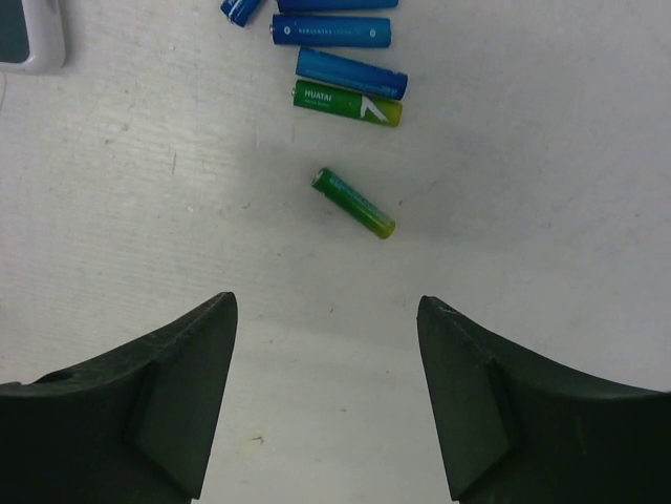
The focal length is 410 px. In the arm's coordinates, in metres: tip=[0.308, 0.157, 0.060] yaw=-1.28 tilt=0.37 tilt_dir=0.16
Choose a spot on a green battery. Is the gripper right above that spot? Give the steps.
Green battery: pixel (327, 183)
Spot straight below the gripper: (321, 233)
Error right in the image ≈ 0.003 m
Error up in the image ≈ 0.028 m
Image right, in the arm's axes = (cos(yaw), sin(yaw)) = (cos(-1.28), sin(-1.28)) = (0.287, -0.958)
Image up, in the arm's axes = (-sin(yaw), cos(yaw)) = (0.958, 0.287)
Move = error right · image right + error up · image up = 0.003 · (0.287, -0.958) + 0.028 · (0.958, 0.287) = (0.028, 0.005) m
New position = tip + move = (0.308, 0.157) + (0.028, 0.005) = (0.336, 0.162) m
Distance to move = √(0.028² + 0.005²) = 0.028 m
Lined up (within 0.02 m)? 0.028 ≥ 0.02, so no
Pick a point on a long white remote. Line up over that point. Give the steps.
Long white remote: pixel (31, 25)
Spot straight below the gripper: (321, 233)
Error right in the image ≈ -0.097 m
Error up in the image ≈ 0.088 m
Image right, in the arm's axes = (cos(yaw), sin(yaw)) = (cos(-1.28), sin(-1.28)) = (0.287, -0.958)
Image up, in the arm's axes = (-sin(yaw), cos(yaw)) = (0.958, 0.287)
Move = error right · image right + error up · image up = -0.097 · (0.287, -0.958) + 0.088 · (0.958, 0.287) = (0.056, 0.118) m
New position = tip + move = (0.308, 0.157) + (0.056, 0.118) = (0.364, 0.275) m
Distance to move = √(0.056² + 0.118²) = 0.131 m
Already lined up (within 0.02 m)? 0.131 ≥ 0.02, so no
